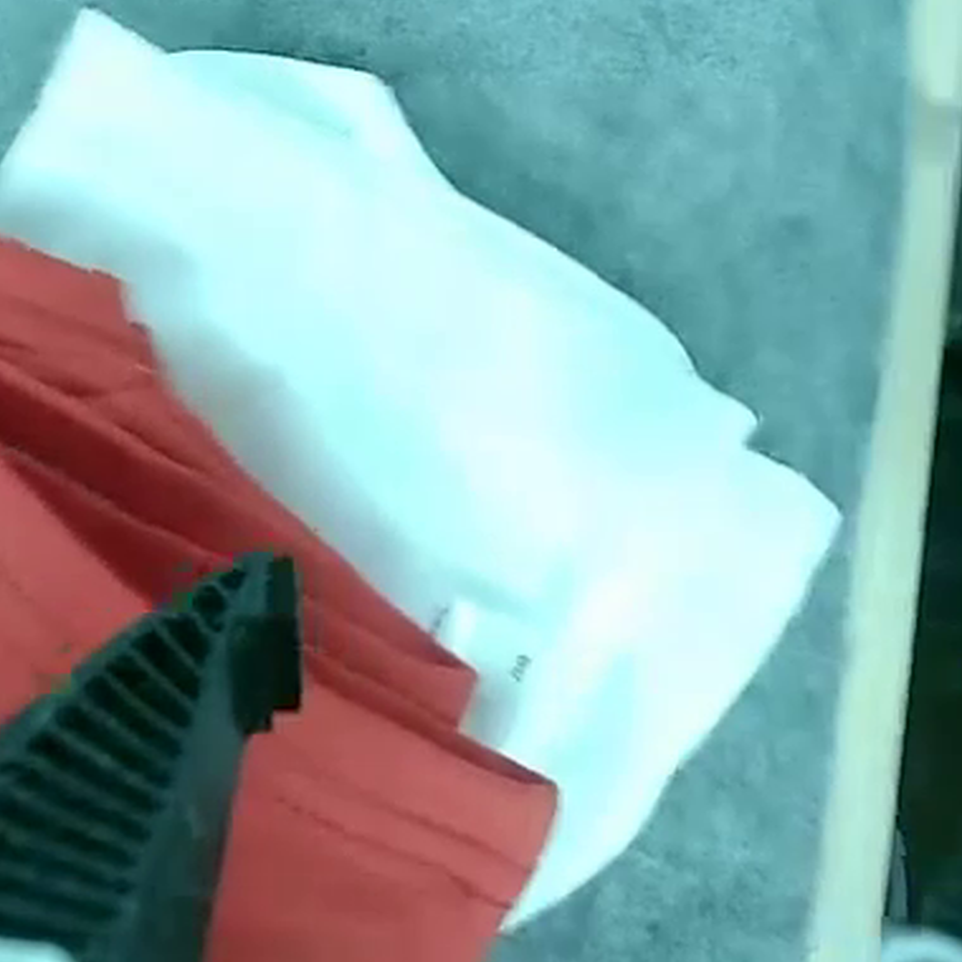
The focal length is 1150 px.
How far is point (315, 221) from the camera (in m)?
0.20
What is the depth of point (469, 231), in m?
0.19
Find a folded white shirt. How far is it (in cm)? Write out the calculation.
Position in the image: (421, 426)
Opposite edges: (178, 50), (695, 751)
Apparent size = √((695 - 178)² + (751 - 50)²) = 871 px
Real size ≈ 14.7 cm
Distance from the camera = focal length · real size / apparent size = 1150 · 14.7 / 871 = 19.4 cm
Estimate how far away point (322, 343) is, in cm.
19.1
